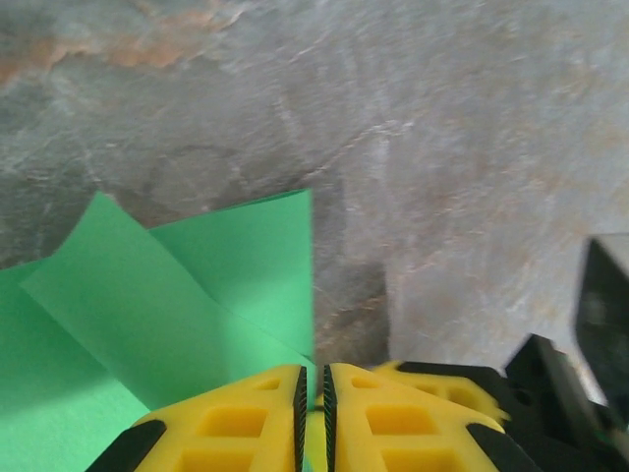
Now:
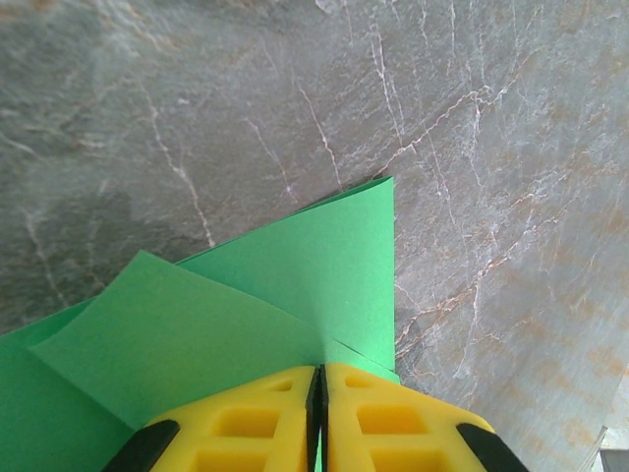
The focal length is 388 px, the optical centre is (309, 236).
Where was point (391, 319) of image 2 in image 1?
[310, 314]
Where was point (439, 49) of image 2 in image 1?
[340, 94]
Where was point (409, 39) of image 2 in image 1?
[310, 88]
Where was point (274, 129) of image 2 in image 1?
[189, 162]
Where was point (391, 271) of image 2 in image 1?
[308, 273]
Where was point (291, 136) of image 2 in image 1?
[205, 167]
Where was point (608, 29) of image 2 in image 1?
[514, 69]
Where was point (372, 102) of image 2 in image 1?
[278, 139]
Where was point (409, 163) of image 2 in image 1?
[318, 185]
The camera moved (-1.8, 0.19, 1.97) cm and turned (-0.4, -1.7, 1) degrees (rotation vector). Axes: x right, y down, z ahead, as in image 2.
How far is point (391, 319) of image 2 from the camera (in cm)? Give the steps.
In image 1: (310, 314)
Lens distortion: small
Corrected for the turn = (310, 314) rotated by (0.4, 1.7, -1) degrees = (323, 311)
Shift in x = 323 - 391 = -68 px
Pixels from centre = 323 - 309 = 14 px
Depth = (focal length × move right - pixels from centre × move ahead) / shift = (388 × (-1.8) - 14 × 1.97) / (-68) = (-698.4 - 27.58) / (-68) = -725.98 / (-68) = 10.7 cm
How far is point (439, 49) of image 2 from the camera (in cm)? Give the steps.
In image 1: (340, 94)
Lens distortion: small
Corrected for the turn = (340, 94) rotated by (0.4, 1.7, -1) degrees = (349, 90)
Shift in x = 349 - 439 = -90 px
Pixels from centre = 349 - 309 = 40 px
Depth = (focal length × move right - pixels from centre × move ahead) / shift = (388 × (-1.8) - 40 × 1.97) / (-90) = (-698.4 - 78.8) / (-90) = -777.2 / (-90) = 8.6 cm
